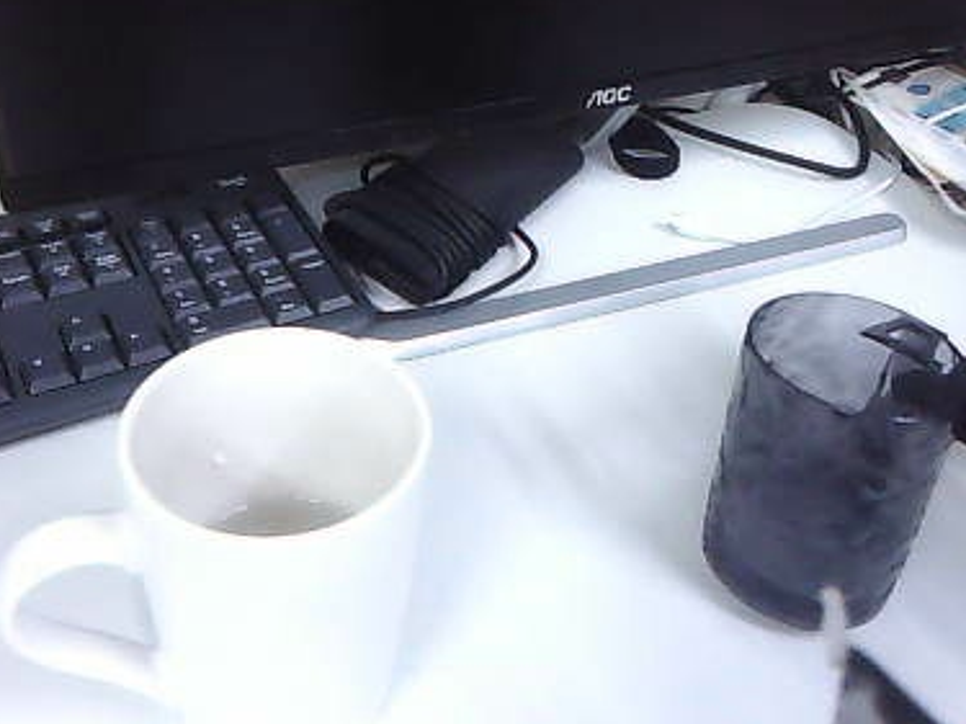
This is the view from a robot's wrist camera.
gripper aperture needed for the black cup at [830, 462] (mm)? 69
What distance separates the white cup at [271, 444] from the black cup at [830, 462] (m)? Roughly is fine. 0.18
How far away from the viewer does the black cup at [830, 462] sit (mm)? 382
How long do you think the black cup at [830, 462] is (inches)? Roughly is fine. 5
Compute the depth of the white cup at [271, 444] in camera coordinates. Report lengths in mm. 376
